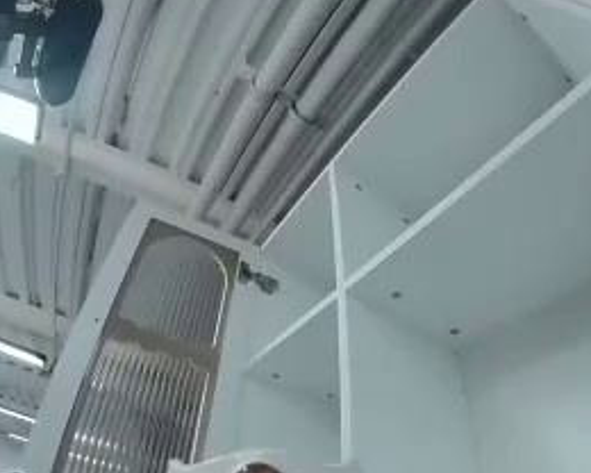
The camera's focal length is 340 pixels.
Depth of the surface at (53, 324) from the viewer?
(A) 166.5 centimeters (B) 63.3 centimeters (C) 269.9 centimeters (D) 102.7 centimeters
(C) 269.9 centimeters

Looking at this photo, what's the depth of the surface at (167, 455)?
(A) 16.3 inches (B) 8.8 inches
(A) 16.3 inches

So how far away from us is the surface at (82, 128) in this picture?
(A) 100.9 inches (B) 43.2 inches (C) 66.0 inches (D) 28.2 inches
(C) 66.0 inches

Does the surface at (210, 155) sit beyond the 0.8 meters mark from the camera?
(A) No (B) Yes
(B) Yes

